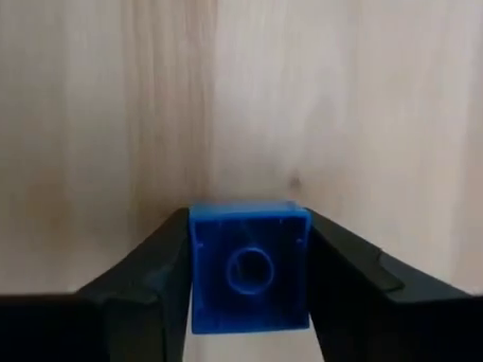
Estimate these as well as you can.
### how far is the small blue block located at column 250, row 266 away from the gripper tips
roughly 24 mm

